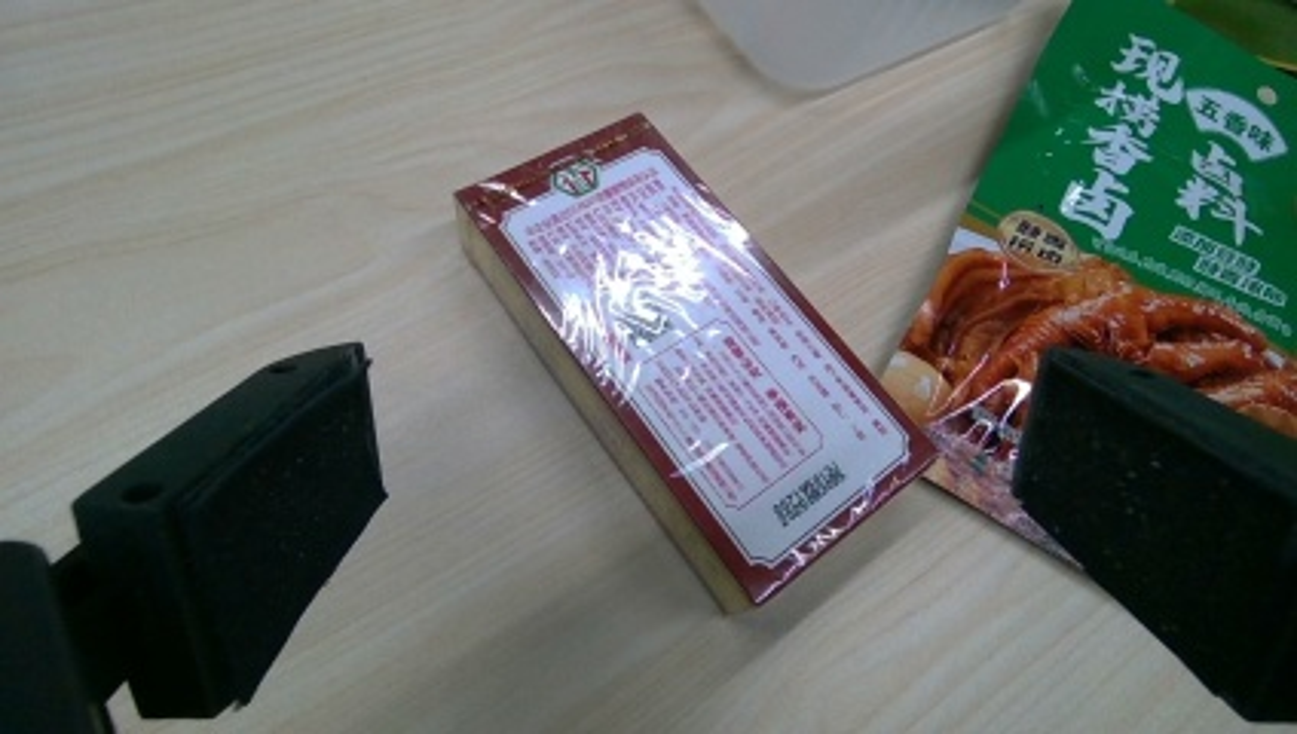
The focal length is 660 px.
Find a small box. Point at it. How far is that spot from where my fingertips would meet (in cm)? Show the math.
Where the fingertips would meet: pixel (708, 404), depth ≈ 11.2 cm
Small box: pixel (695, 359), depth ≈ 15.4 cm
Ahead = object depth - fingertip depth = 15.4 - 11.2 = 4.2 cm
Right of the fingertips ≈ 0.1 cm
Down from the fingertips ≈ -0.8 cm
Total distance = √(ahead² + right² + down²) = √(4.2² + 0.1² + (-0.8)²) = 4.3 cm
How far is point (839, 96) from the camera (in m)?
0.23
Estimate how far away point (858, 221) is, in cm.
20.8
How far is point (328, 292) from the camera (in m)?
0.17
